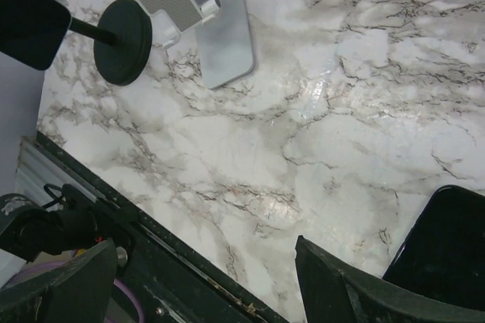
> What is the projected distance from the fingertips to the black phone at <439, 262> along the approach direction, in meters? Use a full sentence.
The forward distance from the fingertips along the gripper's axis to the black phone at <439, 262> is 0.041 m.
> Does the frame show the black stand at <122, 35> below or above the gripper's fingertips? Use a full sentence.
In the frame, the black stand at <122, 35> is above the gripper's fingertips.
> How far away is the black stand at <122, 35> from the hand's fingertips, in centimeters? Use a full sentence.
The black stand at <122, 35> lies roughly 39.4 cm from the fingertips.
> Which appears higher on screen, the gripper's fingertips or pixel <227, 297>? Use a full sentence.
The gripper's fingertips are higher in the shot.
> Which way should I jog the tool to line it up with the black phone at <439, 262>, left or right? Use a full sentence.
The side of the gripper that the black phone at <439, 262> is on is the right.
